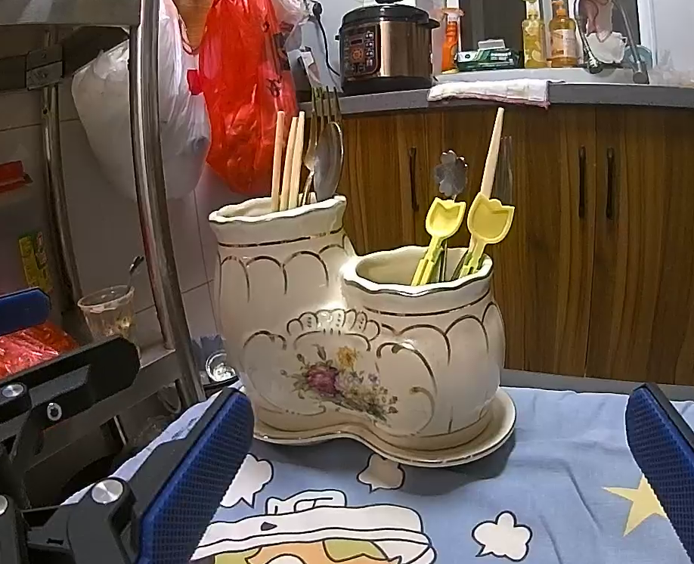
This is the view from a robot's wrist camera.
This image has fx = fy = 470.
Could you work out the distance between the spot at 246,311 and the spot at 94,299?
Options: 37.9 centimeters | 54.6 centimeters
37.9 centimeters
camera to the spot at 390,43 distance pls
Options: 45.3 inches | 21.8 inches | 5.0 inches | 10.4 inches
45.3 inches
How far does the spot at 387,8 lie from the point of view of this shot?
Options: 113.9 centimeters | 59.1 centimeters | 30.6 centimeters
113.9 centimeters
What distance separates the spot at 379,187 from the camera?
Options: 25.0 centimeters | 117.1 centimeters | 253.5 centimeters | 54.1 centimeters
117.1 centimeters
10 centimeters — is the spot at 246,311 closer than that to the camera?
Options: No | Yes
No
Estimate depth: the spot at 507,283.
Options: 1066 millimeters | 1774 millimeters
1066 millimeters
